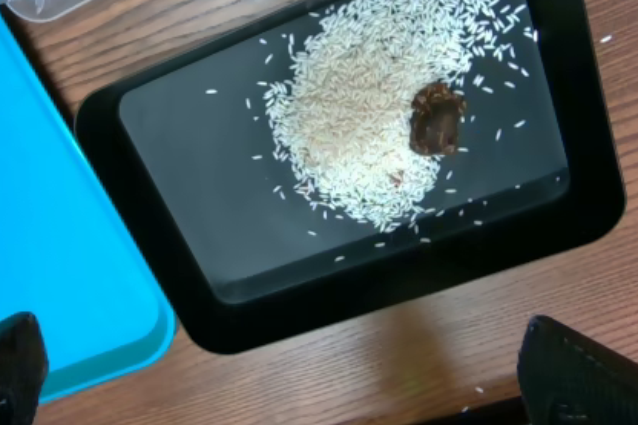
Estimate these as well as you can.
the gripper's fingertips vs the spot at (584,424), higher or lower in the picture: higher
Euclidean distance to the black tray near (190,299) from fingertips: 26 cm
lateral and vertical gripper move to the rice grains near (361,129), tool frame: right by 5 cm, down by 4 cm
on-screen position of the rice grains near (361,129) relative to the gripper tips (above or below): above
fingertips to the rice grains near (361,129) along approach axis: 21 cm
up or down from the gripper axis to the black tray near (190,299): down
